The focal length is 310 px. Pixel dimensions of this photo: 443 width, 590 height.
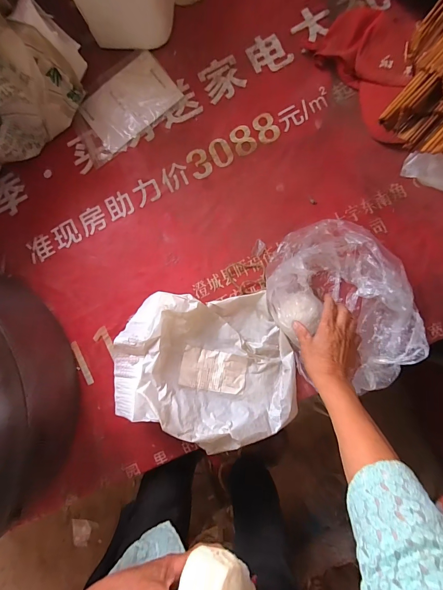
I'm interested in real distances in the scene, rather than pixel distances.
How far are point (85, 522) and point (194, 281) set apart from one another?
38.13 inches

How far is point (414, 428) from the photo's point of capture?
100.3 centimetres

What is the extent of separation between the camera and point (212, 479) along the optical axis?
3.279 ft

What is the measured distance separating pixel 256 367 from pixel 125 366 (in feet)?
0.806

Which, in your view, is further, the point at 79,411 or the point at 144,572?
the point at 79,411

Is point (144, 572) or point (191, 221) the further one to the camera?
point (191, 221)

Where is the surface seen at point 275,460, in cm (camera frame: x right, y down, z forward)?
(16.7, 51.5, 96.8)

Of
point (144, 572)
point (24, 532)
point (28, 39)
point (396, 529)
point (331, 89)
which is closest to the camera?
point (396, 529)

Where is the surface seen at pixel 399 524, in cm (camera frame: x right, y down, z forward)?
(17.3, 22.3, 30.2)

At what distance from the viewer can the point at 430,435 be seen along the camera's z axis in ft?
3.101

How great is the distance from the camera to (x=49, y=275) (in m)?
0.655

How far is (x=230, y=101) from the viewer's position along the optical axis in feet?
2.073

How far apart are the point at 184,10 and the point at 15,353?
735 millimetres

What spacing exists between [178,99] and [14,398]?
2.030 feet

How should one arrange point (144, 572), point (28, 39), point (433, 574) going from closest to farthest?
point (433, 574), point (144, 572), point (28, 39)

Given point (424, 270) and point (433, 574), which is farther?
point (424, 270)

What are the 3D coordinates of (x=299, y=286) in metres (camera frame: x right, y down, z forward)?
(0.141, -0.016, 0.563)

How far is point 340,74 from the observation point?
59.9 centimetres

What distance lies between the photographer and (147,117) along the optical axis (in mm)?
640

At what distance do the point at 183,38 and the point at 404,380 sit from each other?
113.1 centimetres

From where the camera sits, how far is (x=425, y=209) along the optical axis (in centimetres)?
59.8

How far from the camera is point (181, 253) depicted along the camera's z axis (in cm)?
63.0

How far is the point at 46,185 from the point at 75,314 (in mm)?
280
